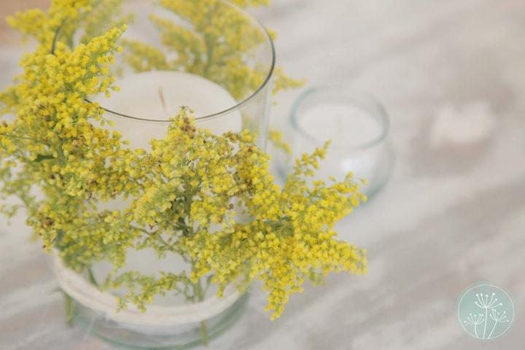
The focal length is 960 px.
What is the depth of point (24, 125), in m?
0.374
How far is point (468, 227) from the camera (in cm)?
52.7
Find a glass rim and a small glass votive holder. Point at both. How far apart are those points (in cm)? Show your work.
Glass rim: pixel (348, 92), depth ≈ 56.9 cm
Small glass votive holder: pixel (343, 133), depth ≈ 55.1 cm
Gap across the image ≈ 2.5 cm
Depth gap = 56.9 - 55.1 = 1.8 cm
Straight-line distance = sqrt(gap across the image^2 + depth gap^2) = sqrt(2.5^2 + 1.8^2) = 3.1 cm
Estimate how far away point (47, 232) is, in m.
0.381
